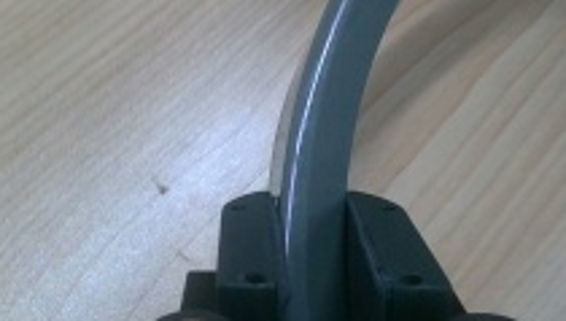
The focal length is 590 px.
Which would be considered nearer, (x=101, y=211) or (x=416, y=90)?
(x=101, y=211)

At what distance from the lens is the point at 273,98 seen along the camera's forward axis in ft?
0.569

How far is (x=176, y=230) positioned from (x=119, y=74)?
49mm

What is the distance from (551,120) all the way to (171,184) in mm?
117

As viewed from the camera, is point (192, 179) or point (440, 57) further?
point (440, 57)

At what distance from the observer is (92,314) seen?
0.142 metres

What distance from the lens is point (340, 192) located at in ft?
0.329

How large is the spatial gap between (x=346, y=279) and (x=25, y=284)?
0.090 metres

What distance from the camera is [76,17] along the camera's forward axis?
0.570ft

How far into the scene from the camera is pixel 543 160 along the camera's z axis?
179 millimetres

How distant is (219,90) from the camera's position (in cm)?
17.2

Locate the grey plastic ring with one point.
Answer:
[319, 165]

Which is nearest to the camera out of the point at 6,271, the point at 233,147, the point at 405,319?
the point at 405,319

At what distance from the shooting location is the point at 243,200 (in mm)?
108

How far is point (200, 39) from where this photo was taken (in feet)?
0.581

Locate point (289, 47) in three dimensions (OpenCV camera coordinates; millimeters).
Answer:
(2, -34, 181)

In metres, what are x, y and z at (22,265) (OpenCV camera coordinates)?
(-0.066, 0.027, 0.144)

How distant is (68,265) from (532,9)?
6.48 inches
